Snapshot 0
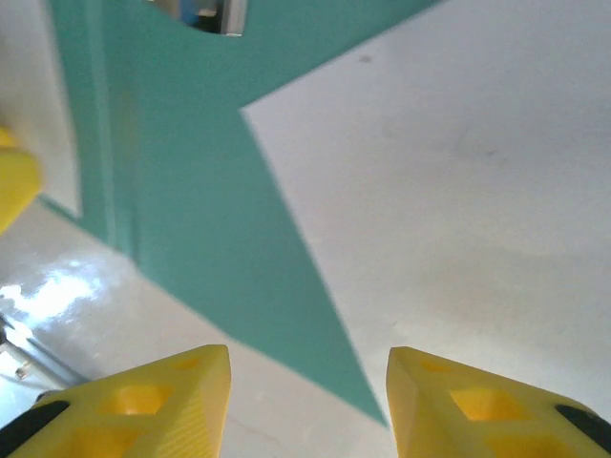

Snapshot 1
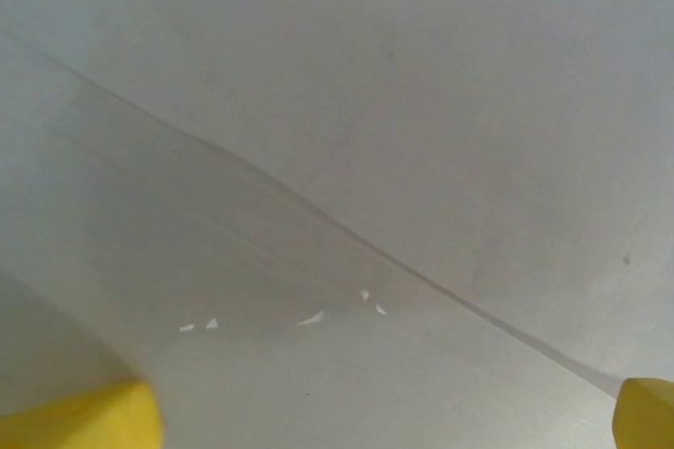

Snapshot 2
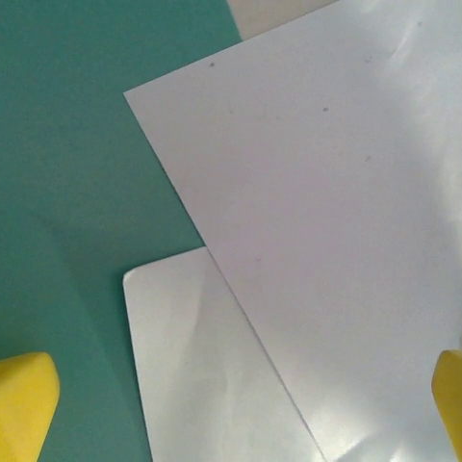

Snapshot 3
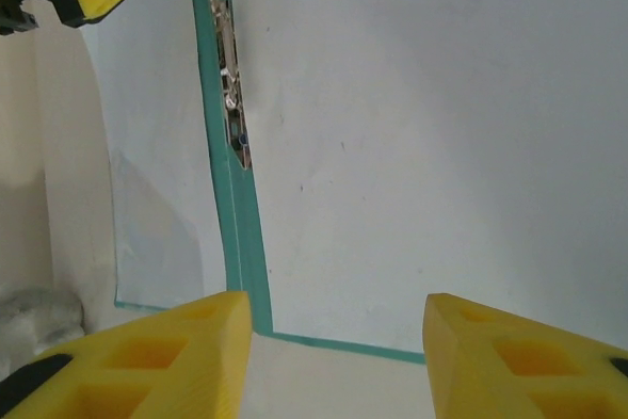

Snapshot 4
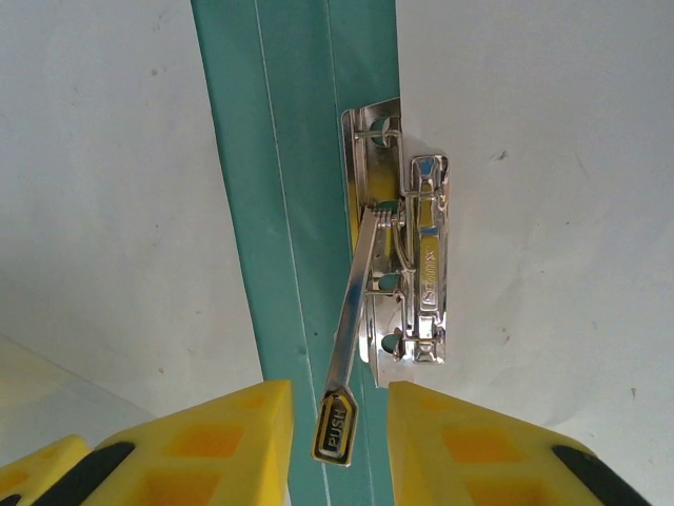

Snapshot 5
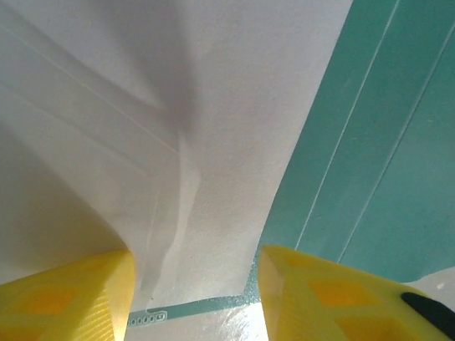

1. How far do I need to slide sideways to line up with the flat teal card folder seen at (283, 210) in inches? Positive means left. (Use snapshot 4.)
0.7
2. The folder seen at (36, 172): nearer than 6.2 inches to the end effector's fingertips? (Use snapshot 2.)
yes
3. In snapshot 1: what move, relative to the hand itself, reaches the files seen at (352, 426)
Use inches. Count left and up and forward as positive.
[0.3, -0.6, 0.3]
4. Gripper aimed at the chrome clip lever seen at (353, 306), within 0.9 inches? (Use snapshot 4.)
yes
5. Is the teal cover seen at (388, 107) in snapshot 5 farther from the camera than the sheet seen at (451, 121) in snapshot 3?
no
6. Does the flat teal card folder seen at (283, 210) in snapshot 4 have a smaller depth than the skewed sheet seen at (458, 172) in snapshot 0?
no
